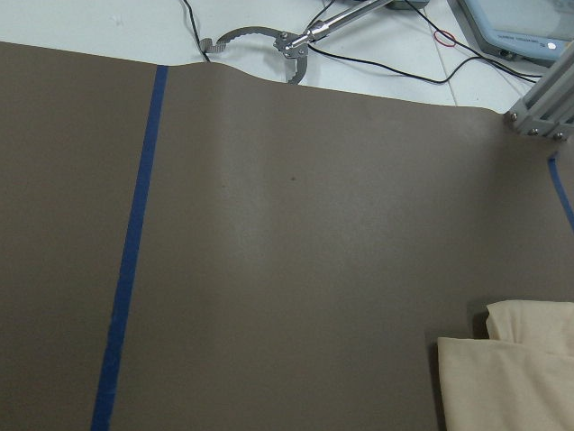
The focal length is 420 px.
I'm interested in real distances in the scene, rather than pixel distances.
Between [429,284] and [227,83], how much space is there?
0.253m

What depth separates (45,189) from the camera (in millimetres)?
301

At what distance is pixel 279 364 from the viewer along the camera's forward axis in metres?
0.275

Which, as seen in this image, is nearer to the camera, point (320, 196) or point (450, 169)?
point (320, 196)

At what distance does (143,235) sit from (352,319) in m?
0.162

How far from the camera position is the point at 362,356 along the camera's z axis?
289 millimetres

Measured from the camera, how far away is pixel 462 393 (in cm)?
29.1

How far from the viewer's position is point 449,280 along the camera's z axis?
338mm

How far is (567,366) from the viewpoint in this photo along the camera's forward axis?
0.313 metres

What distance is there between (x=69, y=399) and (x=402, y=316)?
225 mm

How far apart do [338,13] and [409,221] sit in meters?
0.460

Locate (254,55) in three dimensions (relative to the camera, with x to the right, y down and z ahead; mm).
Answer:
(-45, -223, 585)

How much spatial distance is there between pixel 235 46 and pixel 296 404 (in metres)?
0.484

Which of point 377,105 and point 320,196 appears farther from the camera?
point 377,105

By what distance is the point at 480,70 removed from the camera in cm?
68.8

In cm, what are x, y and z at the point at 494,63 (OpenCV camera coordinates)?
(34.9, -25.6, 70.6)

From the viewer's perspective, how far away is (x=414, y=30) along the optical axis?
70.7 centimetres

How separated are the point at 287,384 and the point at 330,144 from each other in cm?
21.2

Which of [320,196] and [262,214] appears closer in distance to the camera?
[262,214]

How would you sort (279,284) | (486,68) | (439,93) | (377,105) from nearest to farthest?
1. (279,284)
2. (377,105)
3. (439,93)
4. (486,68)

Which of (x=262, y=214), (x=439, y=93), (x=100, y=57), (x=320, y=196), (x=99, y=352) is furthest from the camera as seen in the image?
(x=439, y=93)

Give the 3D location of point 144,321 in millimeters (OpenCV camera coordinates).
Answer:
(-92, 68, 269)

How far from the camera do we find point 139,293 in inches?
10.94
